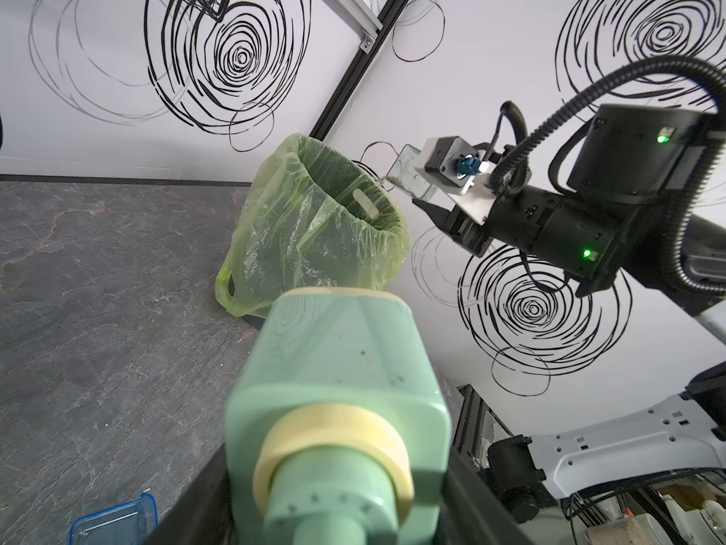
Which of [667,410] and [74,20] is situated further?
[667,410]

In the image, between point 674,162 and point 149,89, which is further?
point 149,89

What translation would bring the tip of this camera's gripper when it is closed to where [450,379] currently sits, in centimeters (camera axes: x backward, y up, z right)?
(-74.1, -21.5, 23.7)

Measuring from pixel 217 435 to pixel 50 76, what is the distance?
0.47 metres

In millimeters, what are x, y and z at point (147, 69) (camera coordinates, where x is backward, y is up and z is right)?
(-431, 288, -328)

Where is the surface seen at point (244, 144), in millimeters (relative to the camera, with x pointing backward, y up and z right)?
(-684, 278, -278)

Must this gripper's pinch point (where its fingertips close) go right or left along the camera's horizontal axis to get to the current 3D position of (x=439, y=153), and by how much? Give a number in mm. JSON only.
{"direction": "right", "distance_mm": 75}

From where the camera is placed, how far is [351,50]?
2.393 feet

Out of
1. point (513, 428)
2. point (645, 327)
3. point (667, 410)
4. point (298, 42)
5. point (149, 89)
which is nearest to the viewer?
point (667, 410)

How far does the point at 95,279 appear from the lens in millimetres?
352

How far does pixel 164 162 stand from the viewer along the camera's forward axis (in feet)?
1.83

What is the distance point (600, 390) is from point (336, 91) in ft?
2.92

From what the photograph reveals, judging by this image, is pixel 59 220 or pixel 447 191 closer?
pixel 447 191

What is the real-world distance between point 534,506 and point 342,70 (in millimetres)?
885

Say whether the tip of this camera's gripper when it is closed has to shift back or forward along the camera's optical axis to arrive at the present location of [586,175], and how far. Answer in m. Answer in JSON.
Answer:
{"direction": "forward", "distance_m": 0.170}

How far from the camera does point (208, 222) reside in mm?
560

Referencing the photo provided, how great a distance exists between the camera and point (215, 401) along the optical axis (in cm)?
36.1

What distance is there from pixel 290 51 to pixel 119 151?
37.0cm

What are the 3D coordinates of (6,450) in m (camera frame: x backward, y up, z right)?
(-0.221, -0.139, -0.297)

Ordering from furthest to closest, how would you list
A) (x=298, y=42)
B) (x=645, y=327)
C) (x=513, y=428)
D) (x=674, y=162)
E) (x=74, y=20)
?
(x=513, y=428)
(x=645, y=327)
(x=298, y=42)
(x=74, y=20)
(x=674, y=162)

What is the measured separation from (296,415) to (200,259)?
1.634 feet

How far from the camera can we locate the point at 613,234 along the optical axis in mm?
274

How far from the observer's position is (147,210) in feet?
1.56

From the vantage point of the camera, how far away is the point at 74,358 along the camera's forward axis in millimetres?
289

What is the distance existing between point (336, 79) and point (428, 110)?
0.24 meters

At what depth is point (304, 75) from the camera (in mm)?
677

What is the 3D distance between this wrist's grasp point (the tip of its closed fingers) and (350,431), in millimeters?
38
